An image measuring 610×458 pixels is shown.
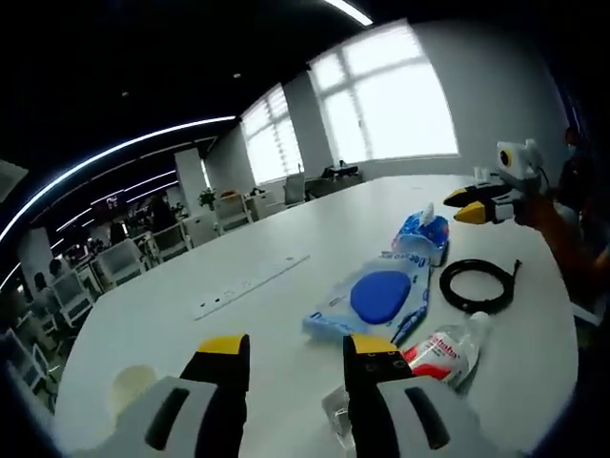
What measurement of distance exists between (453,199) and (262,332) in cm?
35.9

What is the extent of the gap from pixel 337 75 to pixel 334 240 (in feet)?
8.815

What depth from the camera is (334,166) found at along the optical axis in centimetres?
248.1

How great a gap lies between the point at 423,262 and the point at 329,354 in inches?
8.35

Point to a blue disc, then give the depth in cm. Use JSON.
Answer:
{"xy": [374, 299], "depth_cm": 24.8}

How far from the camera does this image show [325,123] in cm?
247.2

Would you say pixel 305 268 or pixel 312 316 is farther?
pixel 305 268

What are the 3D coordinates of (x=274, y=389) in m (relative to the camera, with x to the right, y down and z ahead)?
(-0.028, 0.158, 0.173)

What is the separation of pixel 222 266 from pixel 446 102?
2355 millimetres

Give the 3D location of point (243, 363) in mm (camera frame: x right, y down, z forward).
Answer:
(-26, 55, 77)

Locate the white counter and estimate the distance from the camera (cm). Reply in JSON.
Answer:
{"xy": [172, 323], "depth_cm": 31.8}

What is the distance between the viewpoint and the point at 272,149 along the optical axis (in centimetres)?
359.5

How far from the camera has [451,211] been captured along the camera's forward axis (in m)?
0.528

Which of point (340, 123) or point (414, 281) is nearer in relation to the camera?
point (414, 281)

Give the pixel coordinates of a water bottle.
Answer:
[448,347]

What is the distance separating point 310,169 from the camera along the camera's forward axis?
3.015 metres

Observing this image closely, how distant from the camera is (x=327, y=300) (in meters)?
0.271

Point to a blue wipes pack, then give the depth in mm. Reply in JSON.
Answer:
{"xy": [422, 239], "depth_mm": 307}

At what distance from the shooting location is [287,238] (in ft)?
2.102

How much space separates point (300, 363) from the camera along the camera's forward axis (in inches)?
8.00

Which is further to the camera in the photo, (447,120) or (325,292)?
(447,120)

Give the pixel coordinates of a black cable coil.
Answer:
(478, 285)
